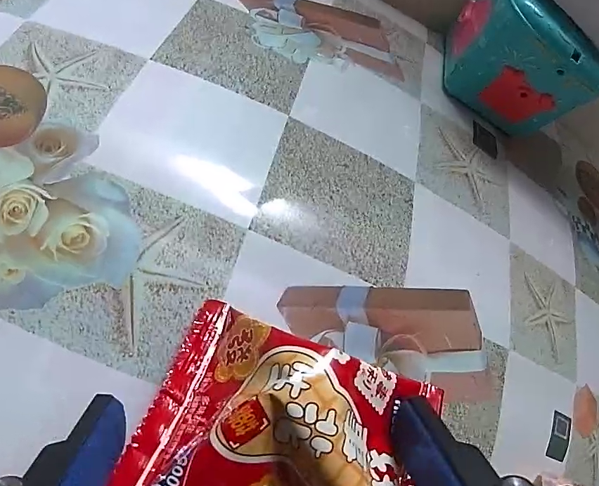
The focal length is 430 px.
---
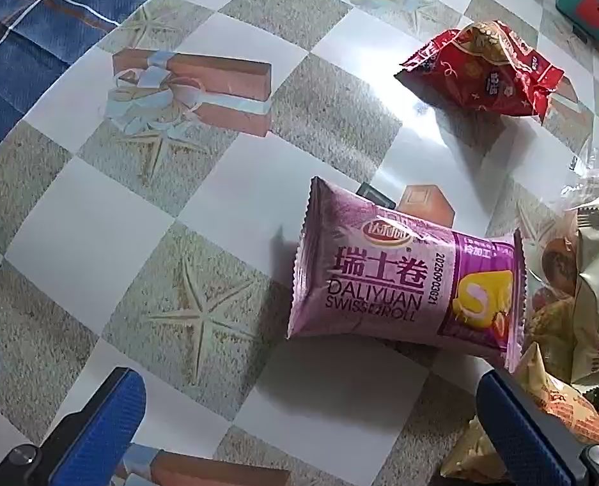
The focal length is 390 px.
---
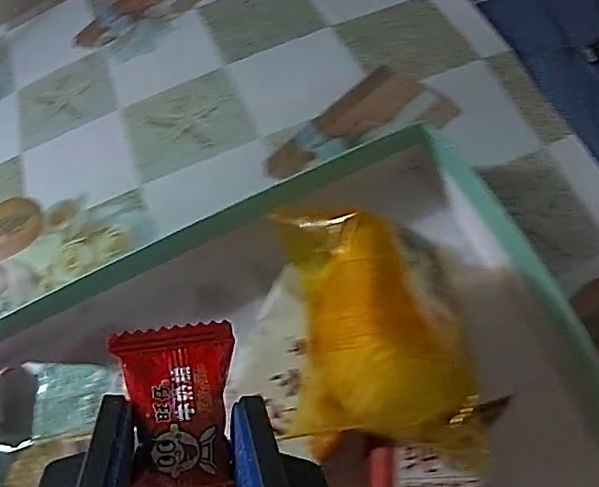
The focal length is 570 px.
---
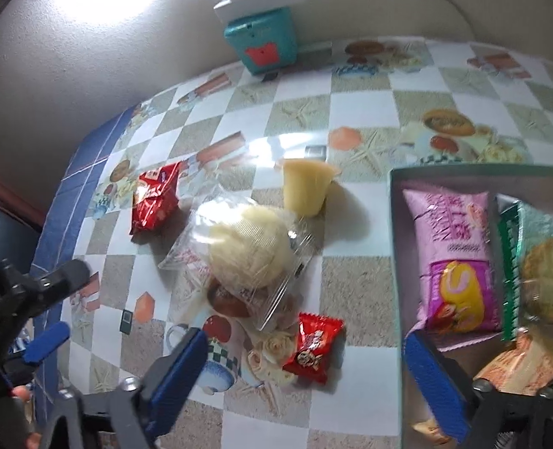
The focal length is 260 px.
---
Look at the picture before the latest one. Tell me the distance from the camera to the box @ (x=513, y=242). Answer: Approximately 21.7 cm
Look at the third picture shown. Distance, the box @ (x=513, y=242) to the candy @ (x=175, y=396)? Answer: Approximately 15.5 cm
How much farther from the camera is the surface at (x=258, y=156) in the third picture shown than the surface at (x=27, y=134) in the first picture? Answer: 14.7 cm
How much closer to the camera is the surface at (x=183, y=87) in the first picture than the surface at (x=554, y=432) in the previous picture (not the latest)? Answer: 3.2 cm
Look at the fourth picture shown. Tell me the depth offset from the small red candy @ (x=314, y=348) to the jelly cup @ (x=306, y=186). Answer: Approximately 3.5 cm
